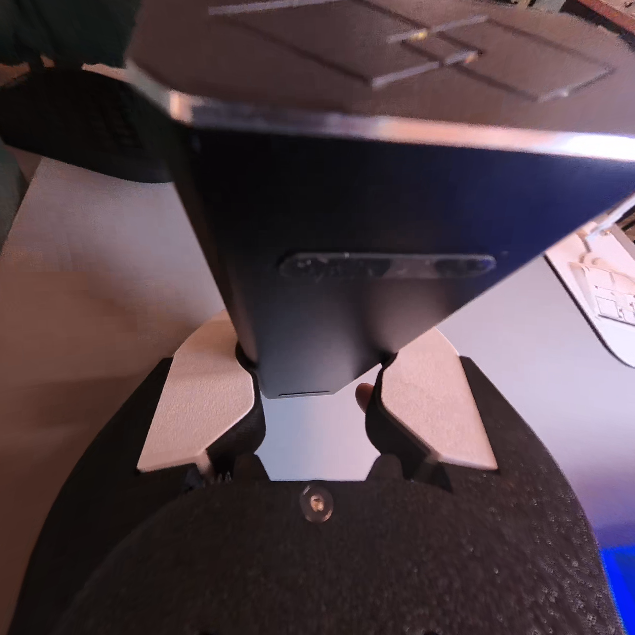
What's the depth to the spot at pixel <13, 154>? 233mm
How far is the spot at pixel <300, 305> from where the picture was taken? 57mm
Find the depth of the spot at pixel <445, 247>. 43mm
